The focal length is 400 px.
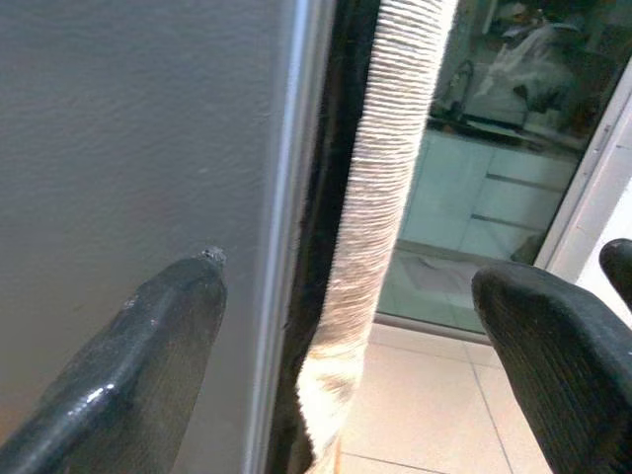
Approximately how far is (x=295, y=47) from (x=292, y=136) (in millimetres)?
24

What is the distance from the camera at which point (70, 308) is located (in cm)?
16.1

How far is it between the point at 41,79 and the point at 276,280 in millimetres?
95

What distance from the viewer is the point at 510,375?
0.084 m

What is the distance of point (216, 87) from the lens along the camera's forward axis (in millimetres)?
117

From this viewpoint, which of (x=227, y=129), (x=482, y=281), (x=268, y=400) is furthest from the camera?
(x=268, y=400)

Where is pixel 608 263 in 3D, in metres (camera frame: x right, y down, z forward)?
(0.071, 0.005, 0.098)

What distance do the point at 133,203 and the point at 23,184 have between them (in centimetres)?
3.9

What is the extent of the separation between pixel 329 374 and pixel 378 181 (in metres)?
0.084

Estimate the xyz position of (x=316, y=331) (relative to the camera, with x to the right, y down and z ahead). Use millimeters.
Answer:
(0, 35, 157)

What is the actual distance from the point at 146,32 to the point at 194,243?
6.6 cm

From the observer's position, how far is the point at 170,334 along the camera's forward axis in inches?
2.63

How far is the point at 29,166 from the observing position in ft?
0.441

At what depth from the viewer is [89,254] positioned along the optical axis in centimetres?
14.8

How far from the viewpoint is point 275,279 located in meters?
0.143

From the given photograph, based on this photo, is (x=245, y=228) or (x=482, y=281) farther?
(x=245, y=228)

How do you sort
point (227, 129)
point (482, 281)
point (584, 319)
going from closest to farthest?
point (584, 319)
point (482, 281)
point (227, 129)

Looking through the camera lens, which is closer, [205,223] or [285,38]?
[285,38]

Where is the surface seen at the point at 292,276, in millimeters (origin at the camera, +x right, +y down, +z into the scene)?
(-9, 12, 143)

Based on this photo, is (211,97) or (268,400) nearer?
(211,97)

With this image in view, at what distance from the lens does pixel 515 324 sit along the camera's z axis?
81 mm

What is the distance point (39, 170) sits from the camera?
0.135 meters

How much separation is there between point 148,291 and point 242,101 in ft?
0.219
